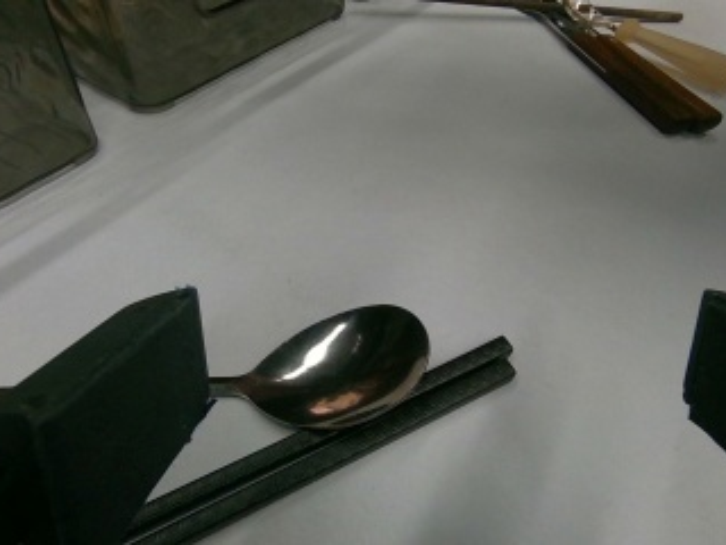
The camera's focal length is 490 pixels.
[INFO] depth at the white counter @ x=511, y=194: 21.0 cm
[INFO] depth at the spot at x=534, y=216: 20.2 cm
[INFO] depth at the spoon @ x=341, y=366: 13.7 cm
